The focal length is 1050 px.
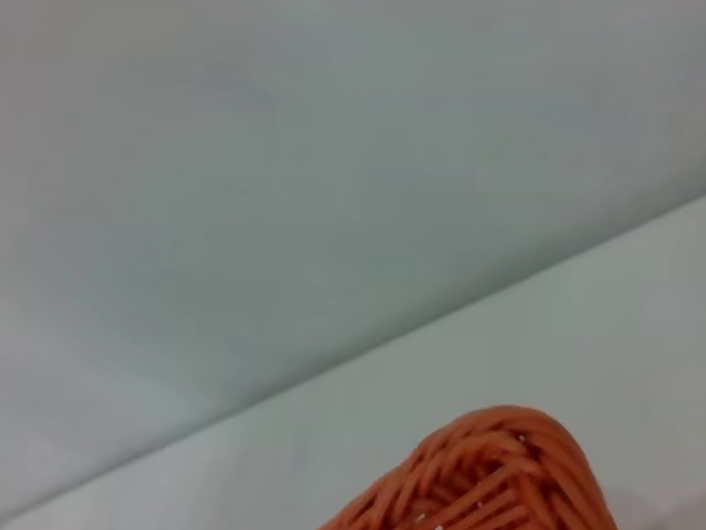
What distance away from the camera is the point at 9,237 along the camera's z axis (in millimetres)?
526

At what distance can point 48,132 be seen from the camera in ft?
1.520

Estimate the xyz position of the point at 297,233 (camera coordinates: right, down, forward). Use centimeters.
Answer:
(-2.6, -1.5, 50.1)

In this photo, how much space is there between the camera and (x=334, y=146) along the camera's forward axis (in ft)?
1.492

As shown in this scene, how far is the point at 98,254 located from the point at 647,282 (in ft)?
0.894

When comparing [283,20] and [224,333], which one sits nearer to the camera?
[283,20]

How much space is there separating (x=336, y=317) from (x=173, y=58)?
0.580 ft

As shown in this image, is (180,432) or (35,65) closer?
(35,65)

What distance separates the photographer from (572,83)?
0.418 metres

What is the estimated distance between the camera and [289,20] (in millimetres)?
409

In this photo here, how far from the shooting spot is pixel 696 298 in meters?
0.375

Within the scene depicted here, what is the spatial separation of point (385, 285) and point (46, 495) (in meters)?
0.365

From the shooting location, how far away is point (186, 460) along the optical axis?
2.007 ft

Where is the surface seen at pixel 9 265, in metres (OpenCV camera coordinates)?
(-0.174, 0.000, 0.545)

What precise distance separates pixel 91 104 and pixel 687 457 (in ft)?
0.901

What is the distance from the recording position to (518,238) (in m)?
0.485

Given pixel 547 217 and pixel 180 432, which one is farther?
pixel 180 432

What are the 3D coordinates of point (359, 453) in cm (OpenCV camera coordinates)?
(0.3, 8.5, 47.2)

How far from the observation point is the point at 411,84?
1.399 feet

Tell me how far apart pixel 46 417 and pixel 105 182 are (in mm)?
238
